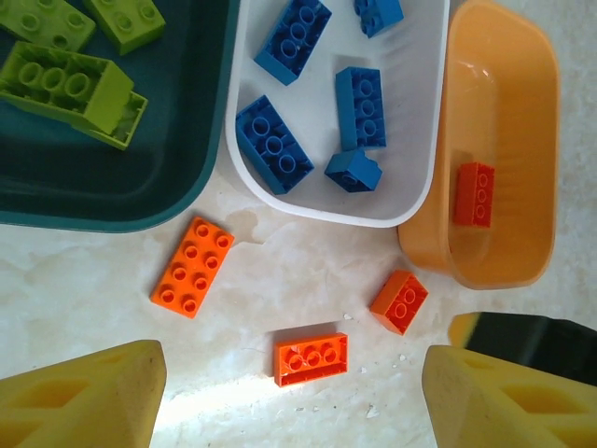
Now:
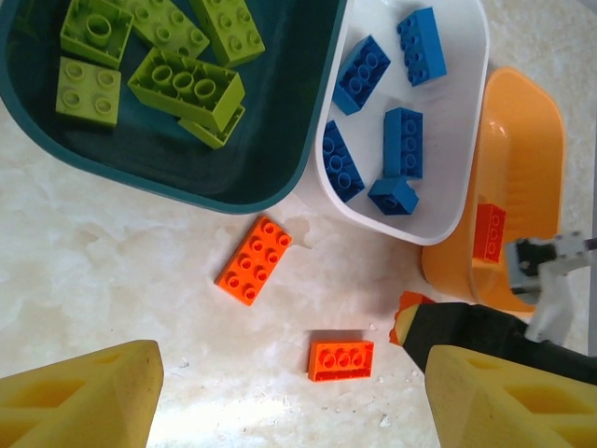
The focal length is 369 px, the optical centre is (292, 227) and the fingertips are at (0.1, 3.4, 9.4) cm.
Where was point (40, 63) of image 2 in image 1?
out of view
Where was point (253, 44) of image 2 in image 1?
[147, 18]
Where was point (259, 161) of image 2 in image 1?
[177, 156]
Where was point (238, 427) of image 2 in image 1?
[201, 444]
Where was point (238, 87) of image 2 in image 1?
[118, 76]
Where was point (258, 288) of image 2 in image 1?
[200, 298]
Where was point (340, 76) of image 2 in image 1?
[266, 39]
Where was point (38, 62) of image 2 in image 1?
out of view
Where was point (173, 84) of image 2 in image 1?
[42, 85]
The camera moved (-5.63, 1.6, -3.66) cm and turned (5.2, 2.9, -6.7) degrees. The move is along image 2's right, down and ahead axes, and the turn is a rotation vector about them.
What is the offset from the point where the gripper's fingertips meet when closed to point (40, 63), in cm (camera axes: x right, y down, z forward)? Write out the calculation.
Same point in image 1: out of view, so can't triangulate
Depth ≈ 19.9 cm
Right of the camera ≈ -13.8 cm
Down from the camera ≈ -8.9 cm
Offset = (right, down, depth) - fingertips = (-13.8, -8.9, 19.9) - (0.1, 3.4, 9.4) = (-13.9, -12.3, 10.5) cm
Between the fingers? no
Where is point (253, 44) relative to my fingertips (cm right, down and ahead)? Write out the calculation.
Same point in image 1: (147, 18)
Lens distortion: small
Without the rotation = (147, 18) rotated by (-5.2, -2.9, 6.7) degrees = (156, 41)
Shift in x = 156 - 253 = -97 px
Pixels from centre = 156 - 292 = -136 px
Depth = (focal length × move right - pixels from centre × move ahead) / shift = (369 × (-5.63) - (-136) × (-3.66)) / (-97) = (-2077.47 - 497.76) / (-97) = -2575.23 / (-97) = 26.5 cm
Right of the camera = (x - centre x) × depth / focal length = (253 - 292) × 26.5 / 369 = -2.8 cm
Down from the camera = (y - centre y) × depth / focal length = (44 - 227) × 26.5 / 369 = -13.1 cm
Offset = (right, down, depth) - fingertips = (-2.8, -13.1, 26.5) - (0.1, 3.4, 9.4) = (-2.9, -16.5, 17.1) cm
Between the fingers? no
